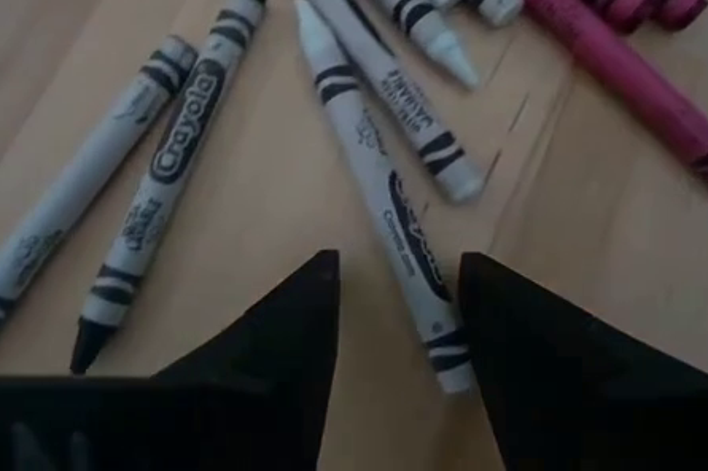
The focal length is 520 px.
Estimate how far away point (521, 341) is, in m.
0.077
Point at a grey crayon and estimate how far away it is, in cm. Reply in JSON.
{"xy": [396, 226], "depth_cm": 10.5}
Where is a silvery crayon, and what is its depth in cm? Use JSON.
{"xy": [411, 10], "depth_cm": 11.5}
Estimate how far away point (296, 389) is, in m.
0.062
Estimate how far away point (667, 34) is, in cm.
12.0
